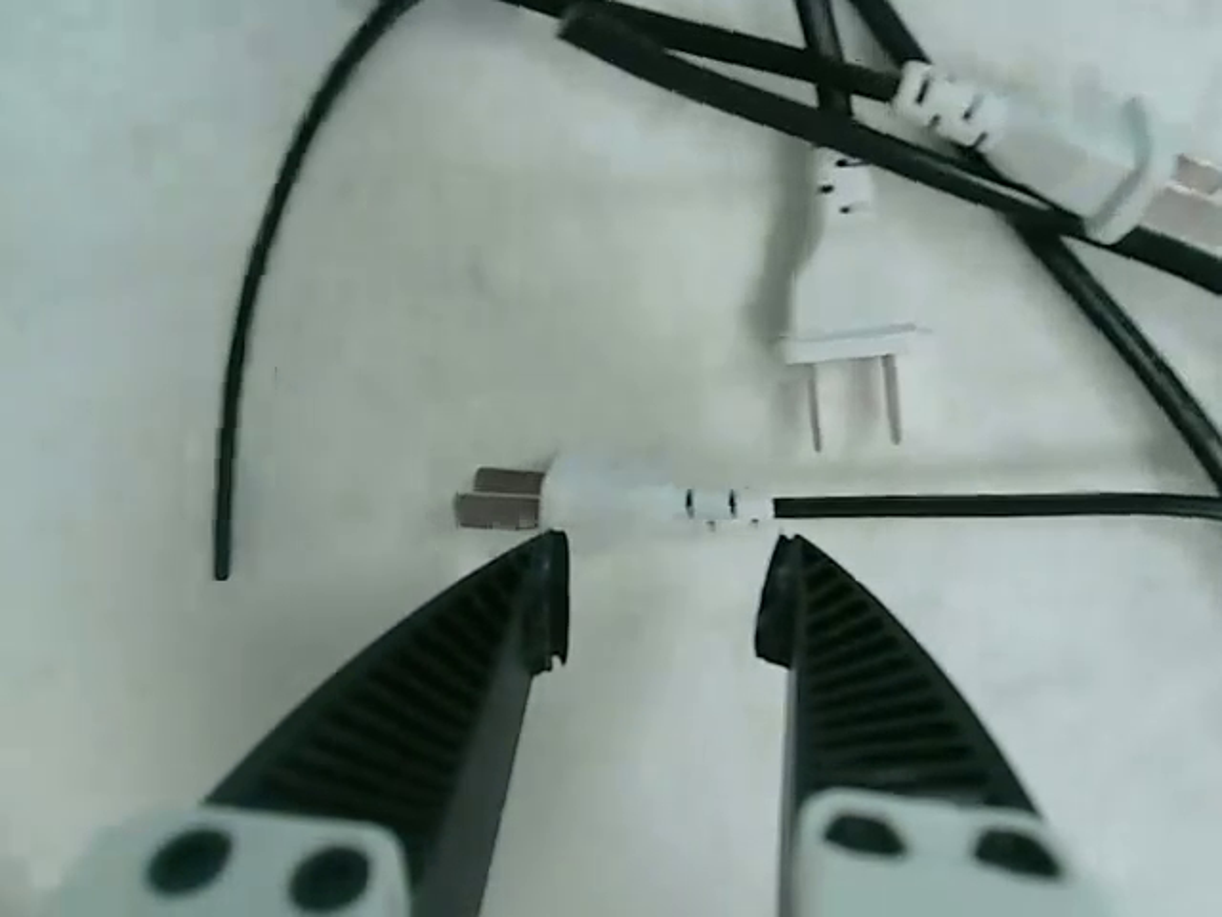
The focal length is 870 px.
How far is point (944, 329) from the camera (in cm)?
14.6
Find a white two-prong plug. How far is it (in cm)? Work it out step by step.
Location: (846, 304)
Endpoints: (792, 294), (899, 312)
Size in the image = sqrt((899 - 792)^2 + (312 - 294)^2) = 109 px
Physical size: about 1.9 cm
Distance = focal length * physical size / size in the image = 870 * 1.9 / 109 = 15.2 cm
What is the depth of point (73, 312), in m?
0.182
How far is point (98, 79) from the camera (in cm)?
17.4
